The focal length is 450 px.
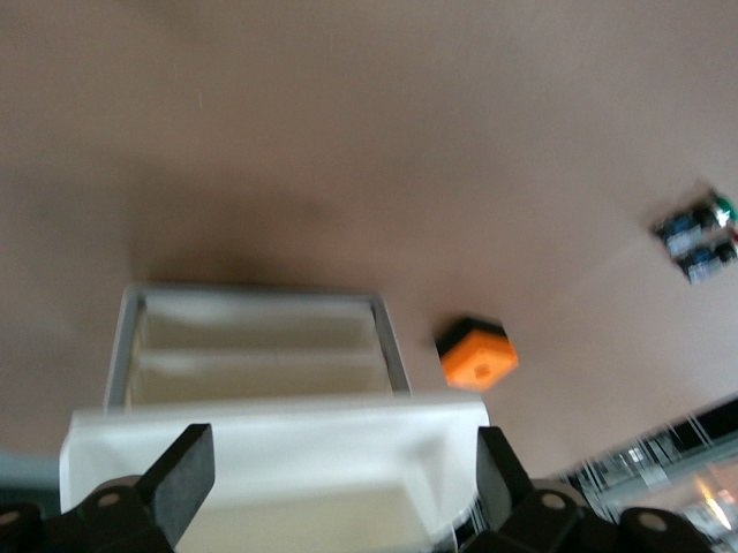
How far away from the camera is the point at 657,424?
3.614 feet

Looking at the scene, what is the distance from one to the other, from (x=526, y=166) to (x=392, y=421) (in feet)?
0.950

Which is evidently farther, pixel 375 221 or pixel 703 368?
pixel 703 368

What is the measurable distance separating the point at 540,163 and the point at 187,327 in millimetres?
414

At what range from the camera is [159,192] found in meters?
0.396

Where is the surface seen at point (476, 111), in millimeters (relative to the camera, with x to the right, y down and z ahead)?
(92, -151, 394)

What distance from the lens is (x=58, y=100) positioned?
1.069ft

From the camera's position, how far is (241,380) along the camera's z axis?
1.512 feet

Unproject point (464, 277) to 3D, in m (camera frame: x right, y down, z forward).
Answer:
(0.114, -0.005, 0.556)

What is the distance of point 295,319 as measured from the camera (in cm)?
52.2

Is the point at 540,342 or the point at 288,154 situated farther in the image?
the point at 540,342

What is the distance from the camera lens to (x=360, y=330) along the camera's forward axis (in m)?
0.554

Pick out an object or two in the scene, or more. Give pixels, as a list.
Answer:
- drawer (265, 347)

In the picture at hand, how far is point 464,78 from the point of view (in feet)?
1.212

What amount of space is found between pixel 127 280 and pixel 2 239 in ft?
0.352

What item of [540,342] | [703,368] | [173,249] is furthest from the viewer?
[703,368]

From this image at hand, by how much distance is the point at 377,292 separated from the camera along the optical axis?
54.7 cm
